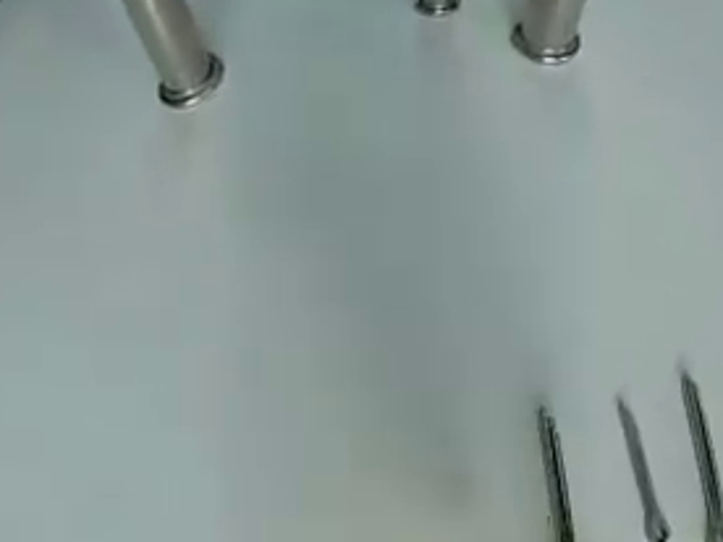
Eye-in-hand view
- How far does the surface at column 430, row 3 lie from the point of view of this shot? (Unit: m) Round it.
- Its depth is about 0.20 m.
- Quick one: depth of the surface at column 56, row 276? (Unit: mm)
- 178 mm from the camera.
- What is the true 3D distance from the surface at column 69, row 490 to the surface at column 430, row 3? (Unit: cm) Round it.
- 21 cm or so.
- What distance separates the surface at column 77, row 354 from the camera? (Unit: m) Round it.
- 0.16 m from the camera.
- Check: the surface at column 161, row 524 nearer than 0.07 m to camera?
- No
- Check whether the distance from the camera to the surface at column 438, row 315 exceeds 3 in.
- Yes
